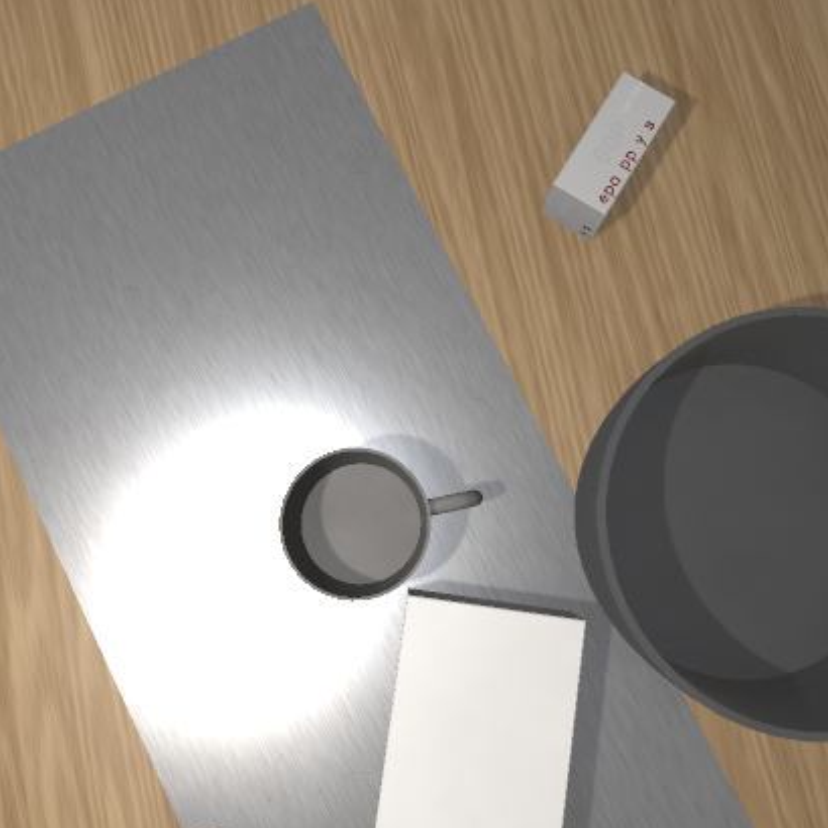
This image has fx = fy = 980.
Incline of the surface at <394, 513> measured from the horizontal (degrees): 0
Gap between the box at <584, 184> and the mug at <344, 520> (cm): 19
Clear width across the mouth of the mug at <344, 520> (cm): 9
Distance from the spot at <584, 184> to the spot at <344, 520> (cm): 26
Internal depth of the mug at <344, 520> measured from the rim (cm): 7
